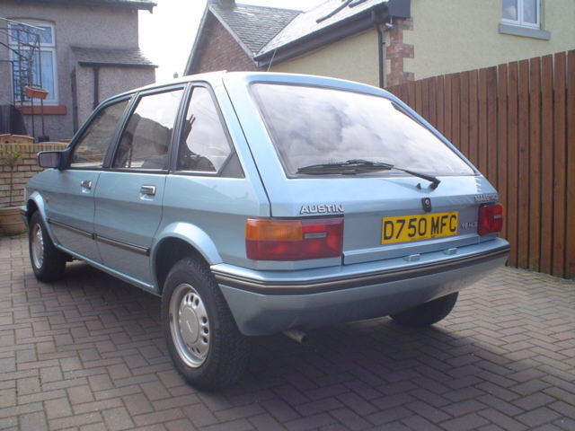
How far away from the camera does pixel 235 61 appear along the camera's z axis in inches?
642

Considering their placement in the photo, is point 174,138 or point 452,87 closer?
point 174,138

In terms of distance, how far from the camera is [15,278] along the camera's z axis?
594cm

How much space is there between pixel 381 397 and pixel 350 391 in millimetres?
176

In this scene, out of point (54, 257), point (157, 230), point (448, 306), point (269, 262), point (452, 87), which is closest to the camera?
point (269, 262)

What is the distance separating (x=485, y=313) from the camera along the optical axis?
4680 millimetres

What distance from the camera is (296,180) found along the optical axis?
2.76 m

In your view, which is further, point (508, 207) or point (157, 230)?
point (508, 207)

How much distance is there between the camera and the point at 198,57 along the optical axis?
19734 millimetres

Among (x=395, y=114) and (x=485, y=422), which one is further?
(x=395, y=114)

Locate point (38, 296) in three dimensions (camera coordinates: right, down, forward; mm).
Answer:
(-2275, 742, 5199)

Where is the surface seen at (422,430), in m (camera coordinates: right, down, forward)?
(0.66, 1.05, 2.78)

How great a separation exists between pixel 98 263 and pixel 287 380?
1917 millimetres

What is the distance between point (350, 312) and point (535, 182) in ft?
12.9

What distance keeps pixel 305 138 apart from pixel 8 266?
16.2 ft

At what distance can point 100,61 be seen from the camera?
14.3 meters

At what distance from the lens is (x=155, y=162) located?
12.0 feet

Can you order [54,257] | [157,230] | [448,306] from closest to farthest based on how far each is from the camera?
[157,230] → [448,306] → [54,257]

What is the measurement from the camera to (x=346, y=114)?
3.45 m

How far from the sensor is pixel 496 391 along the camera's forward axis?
321cm

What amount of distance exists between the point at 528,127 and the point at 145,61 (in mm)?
11415

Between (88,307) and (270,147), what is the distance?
279 centimetres

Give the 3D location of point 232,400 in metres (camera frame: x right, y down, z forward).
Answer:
(-0.30, 1.01, 3.11)
